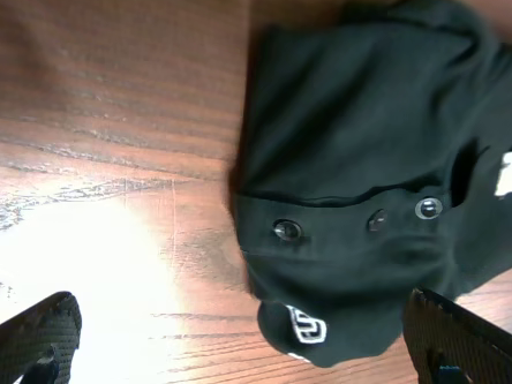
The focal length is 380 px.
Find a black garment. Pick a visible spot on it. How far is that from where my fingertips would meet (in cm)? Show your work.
Where the fingertips would meet: at (238, 309), depth: about 9.5 cm
Black garment: at (394, 102), depth: about 17.5 cm
Ahead = object depth - fingertip depth = 17.5 - 9.5 = 8.0 cm
Right of the fingertips: about 7.2 cm
Down from the fingertips: about -6.9 cm
Straight-line distance = sqrt(ahead^2 + right^2 + down^2) = sqrt(8.0^2 + 7.2^2 + (-6.9)^2) = 12.8 cm
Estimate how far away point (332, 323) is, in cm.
19.4
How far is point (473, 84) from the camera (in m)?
0.192
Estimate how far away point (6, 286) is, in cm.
16.1
